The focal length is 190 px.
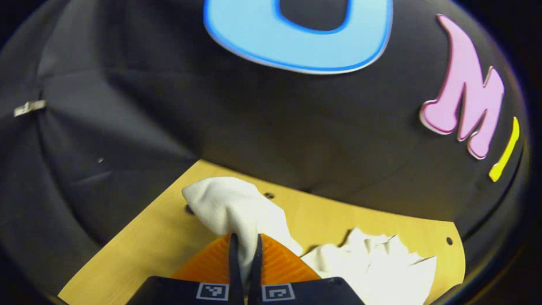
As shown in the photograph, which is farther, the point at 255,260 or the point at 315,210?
the point at 315,210

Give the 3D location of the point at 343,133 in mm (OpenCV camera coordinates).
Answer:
(137, -40, 329)

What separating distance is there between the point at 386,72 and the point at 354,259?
0.413 m

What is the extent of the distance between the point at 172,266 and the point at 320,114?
1.331 feet

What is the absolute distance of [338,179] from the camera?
419 mm

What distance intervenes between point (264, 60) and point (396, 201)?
52.0 cm

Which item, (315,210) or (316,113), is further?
(315,210)

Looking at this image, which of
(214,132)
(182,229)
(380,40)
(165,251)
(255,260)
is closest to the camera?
(255,260)

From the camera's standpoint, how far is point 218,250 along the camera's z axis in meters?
0.105

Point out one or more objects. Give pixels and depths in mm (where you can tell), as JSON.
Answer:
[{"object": "shirt", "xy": [376, 280]}, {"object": "white sleeve", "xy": [234, 210]}, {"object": "wooden table", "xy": [150, 242], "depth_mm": 260}]

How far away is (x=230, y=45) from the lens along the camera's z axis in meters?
0.245

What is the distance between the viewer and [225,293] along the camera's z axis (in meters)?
0.057

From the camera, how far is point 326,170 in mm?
407

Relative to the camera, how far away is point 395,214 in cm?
47.9

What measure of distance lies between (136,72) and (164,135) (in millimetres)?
194

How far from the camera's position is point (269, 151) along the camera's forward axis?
403 millimetres

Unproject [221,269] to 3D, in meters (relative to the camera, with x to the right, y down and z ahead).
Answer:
(-0.025, 0.074, 0.081)

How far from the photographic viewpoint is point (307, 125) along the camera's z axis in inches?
13.22
